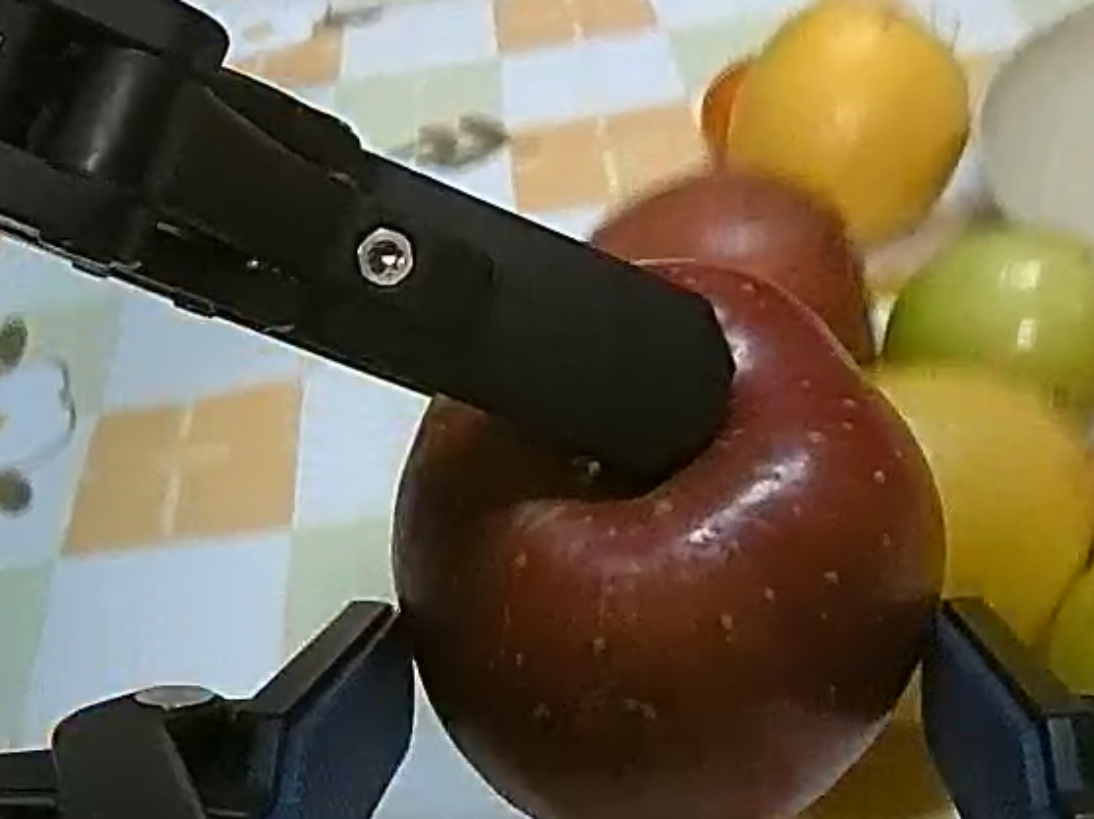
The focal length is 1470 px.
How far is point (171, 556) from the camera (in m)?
0.298
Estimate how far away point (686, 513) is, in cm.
12.4
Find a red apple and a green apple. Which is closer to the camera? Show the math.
Red apple: pixel (662, 670), depth ≈ 12.1 cm
Green apple: pixel (1024, 297), depth ≈ 26.6 cm
Compare the depths: 12.1 < 26.6
Closer: red apple
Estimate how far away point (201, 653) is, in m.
0.274
